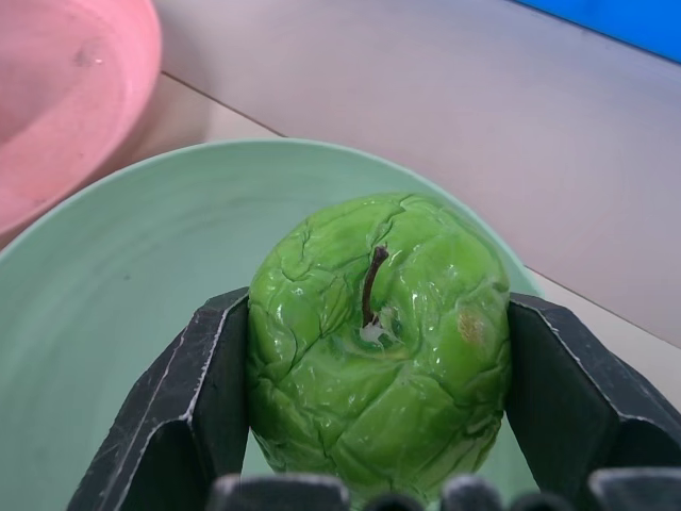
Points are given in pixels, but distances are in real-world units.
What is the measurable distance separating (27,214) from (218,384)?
0.12 m

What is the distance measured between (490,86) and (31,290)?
22.9 centimetres

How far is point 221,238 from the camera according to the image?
0.16m

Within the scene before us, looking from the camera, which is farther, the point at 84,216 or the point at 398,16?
the point at 398,16

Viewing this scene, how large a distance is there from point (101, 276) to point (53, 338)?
0.02m

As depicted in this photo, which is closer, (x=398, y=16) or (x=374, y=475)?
(x=374, y=475)

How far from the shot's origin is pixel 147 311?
14.5 cm

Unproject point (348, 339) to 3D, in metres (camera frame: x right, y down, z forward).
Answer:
(0.002, 0.016, 0.078)

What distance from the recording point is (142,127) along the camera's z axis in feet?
0.60

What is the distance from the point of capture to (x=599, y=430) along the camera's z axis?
0.200ft

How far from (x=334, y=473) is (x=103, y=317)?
10.6 centimetres

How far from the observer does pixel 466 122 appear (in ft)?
0.69

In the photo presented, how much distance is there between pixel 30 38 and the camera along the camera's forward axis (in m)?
0.20

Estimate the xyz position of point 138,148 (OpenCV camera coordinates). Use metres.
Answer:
(-0.087, -0.047, 0.185)

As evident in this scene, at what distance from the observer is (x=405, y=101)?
21.5cm

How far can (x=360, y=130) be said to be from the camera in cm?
20.2

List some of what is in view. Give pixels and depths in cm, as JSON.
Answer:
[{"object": "green apple", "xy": [377, 340], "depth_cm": 7.7}]

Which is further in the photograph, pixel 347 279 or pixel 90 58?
pixel 90 58
